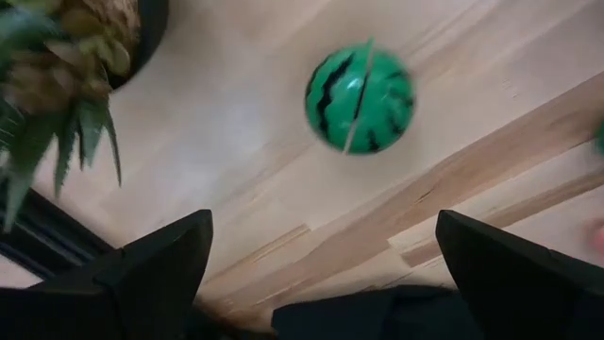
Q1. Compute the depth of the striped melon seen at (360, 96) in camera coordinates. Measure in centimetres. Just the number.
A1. 15.3

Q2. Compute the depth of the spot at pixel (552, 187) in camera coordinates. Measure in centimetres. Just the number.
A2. 23.2

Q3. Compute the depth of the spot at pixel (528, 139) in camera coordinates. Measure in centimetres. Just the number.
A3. 21.3

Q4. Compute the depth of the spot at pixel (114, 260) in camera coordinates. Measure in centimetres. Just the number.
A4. 6.8

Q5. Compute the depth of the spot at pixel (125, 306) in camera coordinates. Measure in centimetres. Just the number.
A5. 6.2

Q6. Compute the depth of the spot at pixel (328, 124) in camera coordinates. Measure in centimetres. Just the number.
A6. 16.3

